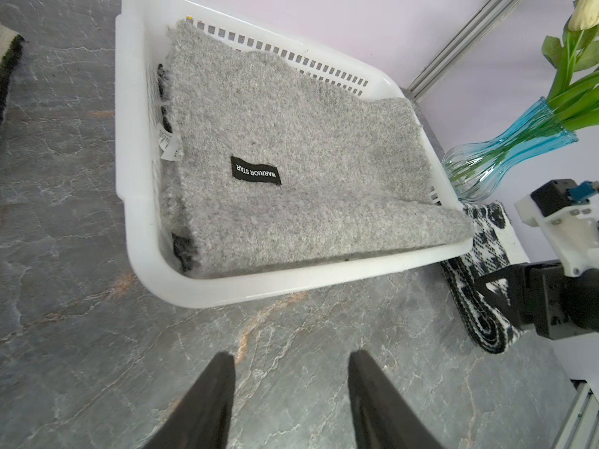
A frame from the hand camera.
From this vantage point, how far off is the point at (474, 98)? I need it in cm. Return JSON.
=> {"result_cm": 62}
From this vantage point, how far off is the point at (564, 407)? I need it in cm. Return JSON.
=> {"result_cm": 46}
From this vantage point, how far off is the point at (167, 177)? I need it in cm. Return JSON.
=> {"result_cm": 17}
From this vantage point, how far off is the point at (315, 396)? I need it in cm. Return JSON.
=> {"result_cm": 25}
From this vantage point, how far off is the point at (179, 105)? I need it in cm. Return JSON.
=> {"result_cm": 19}
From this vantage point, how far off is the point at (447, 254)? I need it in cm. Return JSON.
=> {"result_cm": 27}
